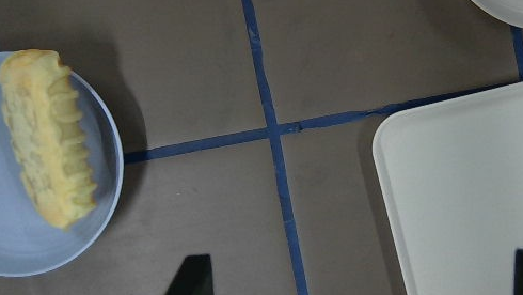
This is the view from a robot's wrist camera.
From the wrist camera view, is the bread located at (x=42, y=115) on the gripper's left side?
yes
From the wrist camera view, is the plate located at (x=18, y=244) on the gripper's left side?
yes
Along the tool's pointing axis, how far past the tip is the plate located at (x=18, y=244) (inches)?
11 in.
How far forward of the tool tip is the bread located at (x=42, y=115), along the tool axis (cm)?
24 cm along the approach axis.
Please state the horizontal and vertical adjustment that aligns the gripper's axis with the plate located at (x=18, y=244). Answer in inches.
Move 12 in to the left and 5 in down.
